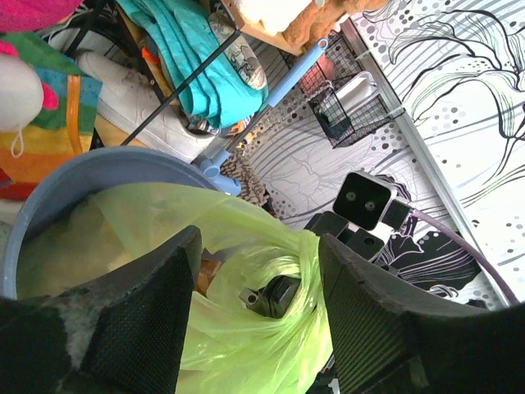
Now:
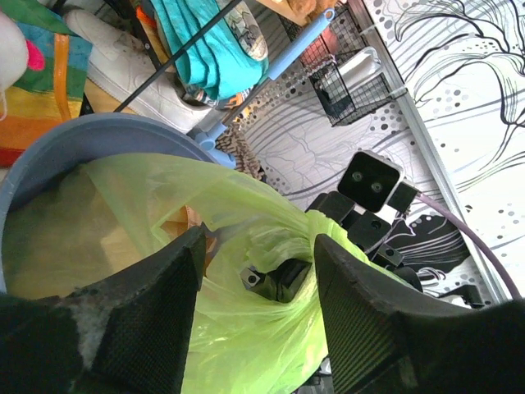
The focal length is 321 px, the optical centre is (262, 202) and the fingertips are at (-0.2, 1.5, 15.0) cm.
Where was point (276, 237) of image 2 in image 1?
[266, 256]
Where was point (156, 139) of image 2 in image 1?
[159, 169]
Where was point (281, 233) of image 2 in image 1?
[272, 252]
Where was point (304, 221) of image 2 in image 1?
[295, 240]
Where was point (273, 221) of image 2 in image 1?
[267, 241]
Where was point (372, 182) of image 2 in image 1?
[365, 201]
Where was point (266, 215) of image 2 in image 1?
[260, 236]
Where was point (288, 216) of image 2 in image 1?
[280, 236]
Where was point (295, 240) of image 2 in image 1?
[285, 258]
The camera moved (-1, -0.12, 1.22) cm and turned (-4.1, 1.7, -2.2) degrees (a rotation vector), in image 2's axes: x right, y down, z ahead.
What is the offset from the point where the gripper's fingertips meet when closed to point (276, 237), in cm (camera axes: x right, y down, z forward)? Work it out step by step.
In image 1: (266, 256)
Lens distortion: small
Corrected for the turn = (266, 256) rotated by (4.1, -1.7, 2.2) degrees = (255, 233)
Disparity in x = 255 - 276 = -21 px
Pixels from centre = 255 - 262 = -7 px
Depth = (focal length * move right - pixels from centre * move ahead) / disparity = (321 * (-1) - (-7) * 1.22) / (-21) = (-321 - (-8.54)) / (-21) = -312.46 / (-21) = 14.9 cm
Right of the camera = (x - centre x) * depth / focal length = (276 - 262) * 14.9 / 321 = 0.6 cm
Down from the camera = (y - centre y) * depth / focal length = (237 - 202) * 14.9 / 321 = 1.6 cm
Offset = (right, down, depth) - fingertips = (0.6, 1.6, 14.9) - (-0.2, 1.5, 15.0) = (0.8, 0.1, -0.1) cm
Is that point where the fingertips would close? yes
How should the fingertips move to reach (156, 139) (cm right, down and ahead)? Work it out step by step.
In image 1: (159, 169)
Lens distortion: small
Corrected for the turn = (159, 169) rotated by (4.1, -1.7, 2.2) degrees = (149, 141)
Disparity in x = 149 - 156 = -7 px, too small to triangulate
Depth ≈ 31.3 cm
Right of the camera = (x - centre x) * depth / focal length = (156 - 262) * 31.3 / 321 = -10.3 cm
Down from the camera = (y - centre y) * depth / focal length = (139 - 202) * 31.3 / 321 = -6.1 cm
Offset = (right, down, depth) - fingertips = (-10.3, -6.1, 31.3) - (-0.2, 1.5, 15.0) = (-10.1, -7.6, 16.3) cm
Is that point where the fingertips would close? no
